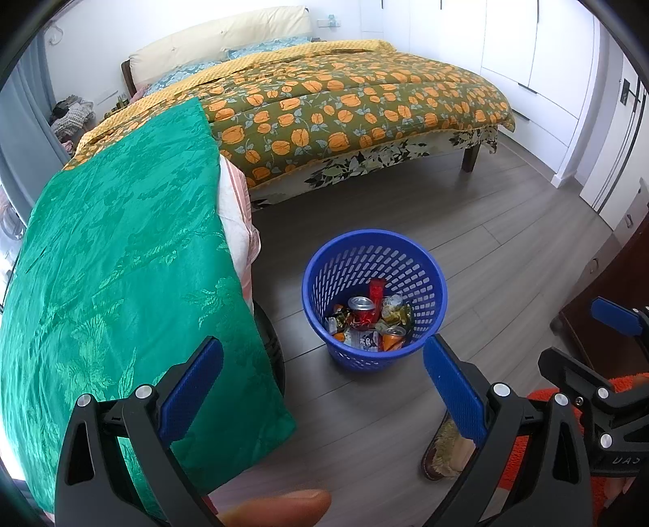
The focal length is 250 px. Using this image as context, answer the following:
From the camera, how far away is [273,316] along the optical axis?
669mm

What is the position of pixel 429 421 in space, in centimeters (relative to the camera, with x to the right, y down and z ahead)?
(25.6, 36.1, 48.1)

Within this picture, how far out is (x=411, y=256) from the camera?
1.550 feet

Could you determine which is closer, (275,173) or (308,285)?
(308,285)

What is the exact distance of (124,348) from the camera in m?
0.14

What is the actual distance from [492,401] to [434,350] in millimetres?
40

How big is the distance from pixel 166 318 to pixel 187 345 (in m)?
0.03

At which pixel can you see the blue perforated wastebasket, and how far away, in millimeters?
[375, 296], 552 millimeters

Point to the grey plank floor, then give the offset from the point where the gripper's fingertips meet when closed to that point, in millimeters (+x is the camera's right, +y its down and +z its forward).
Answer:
(466, 227), offset (531, -201, 673)

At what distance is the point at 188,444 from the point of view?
0.12m

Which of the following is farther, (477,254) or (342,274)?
(477,254)

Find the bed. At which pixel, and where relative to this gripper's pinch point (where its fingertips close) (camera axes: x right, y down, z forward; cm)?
(344, 105), offset (5.2, -43.7, 37.3)

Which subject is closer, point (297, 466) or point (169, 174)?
point (169, 174)

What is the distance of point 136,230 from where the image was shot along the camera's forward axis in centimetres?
22.1

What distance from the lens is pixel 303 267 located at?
2.472 feet

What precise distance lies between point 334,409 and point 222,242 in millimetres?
495

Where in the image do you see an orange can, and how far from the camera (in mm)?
(393, 336), 517 mm

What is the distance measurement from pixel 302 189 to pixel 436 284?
18.48 inches

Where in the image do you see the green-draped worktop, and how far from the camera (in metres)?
(113, 259), 0.199 metres

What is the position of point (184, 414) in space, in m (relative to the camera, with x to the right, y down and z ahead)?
(-0.050, 0.052, 0.069)

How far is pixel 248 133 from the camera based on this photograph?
465mm

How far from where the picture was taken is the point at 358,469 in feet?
1.43

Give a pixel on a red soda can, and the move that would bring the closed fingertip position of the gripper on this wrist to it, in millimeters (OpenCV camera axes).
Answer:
[361, 310], offset (81, 47, 391)
